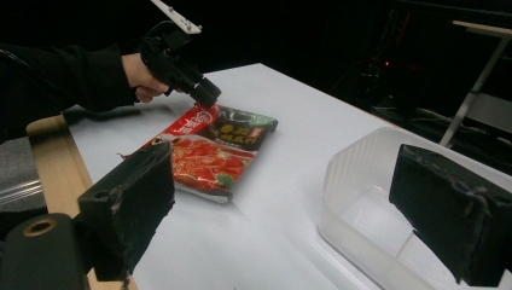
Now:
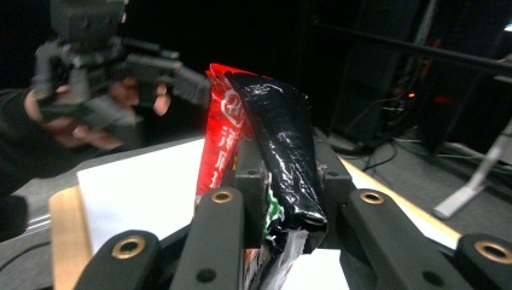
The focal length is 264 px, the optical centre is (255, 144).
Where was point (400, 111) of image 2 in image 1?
[376, 78]
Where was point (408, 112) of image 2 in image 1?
[384, 80]
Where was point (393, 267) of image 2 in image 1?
on the gripper
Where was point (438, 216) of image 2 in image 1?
hidden
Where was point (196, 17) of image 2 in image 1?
out of view
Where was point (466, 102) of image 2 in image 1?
[438, 62]
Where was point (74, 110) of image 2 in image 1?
moved
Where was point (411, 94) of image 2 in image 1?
[386, 63]
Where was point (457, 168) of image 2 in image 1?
[429, 131]
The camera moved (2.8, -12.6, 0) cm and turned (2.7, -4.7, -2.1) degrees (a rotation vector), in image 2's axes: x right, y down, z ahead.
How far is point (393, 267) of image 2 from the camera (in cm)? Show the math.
Match in image 1: it moves with the camera, so can't triangulate
Depth by eye ≈ 5.0 cm
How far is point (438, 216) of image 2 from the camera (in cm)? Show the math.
Match in image 1: hidden, so can't triangulate
Depth by eye ≈ 138.7 cm
